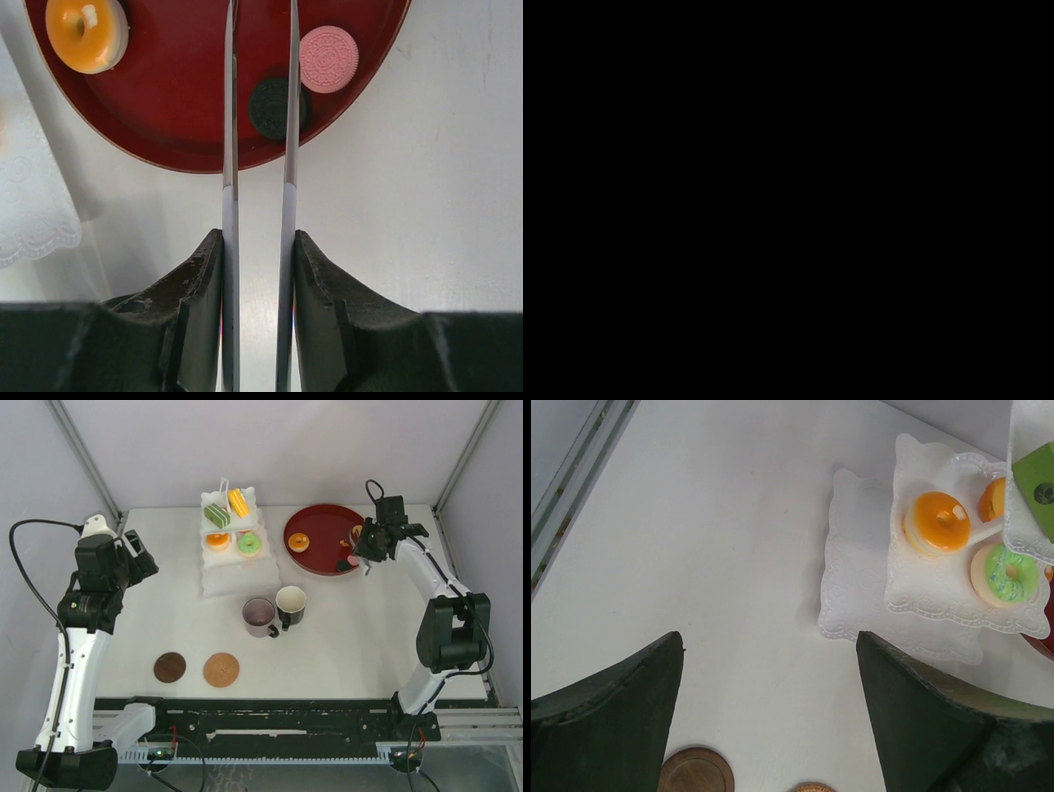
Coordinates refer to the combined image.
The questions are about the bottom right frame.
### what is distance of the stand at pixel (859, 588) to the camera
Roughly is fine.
49 cm

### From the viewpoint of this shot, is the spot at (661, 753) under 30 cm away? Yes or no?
Yes

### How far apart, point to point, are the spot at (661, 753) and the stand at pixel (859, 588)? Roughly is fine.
40 cm

